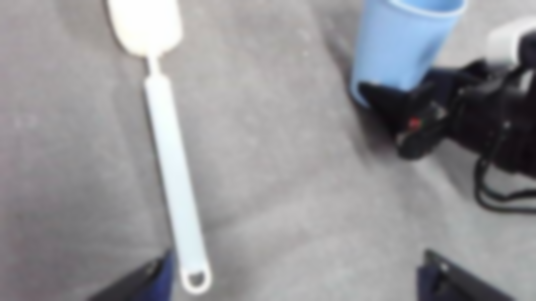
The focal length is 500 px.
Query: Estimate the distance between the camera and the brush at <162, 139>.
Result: 357 millimeters
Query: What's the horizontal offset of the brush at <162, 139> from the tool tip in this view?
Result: left by 97 millimeters
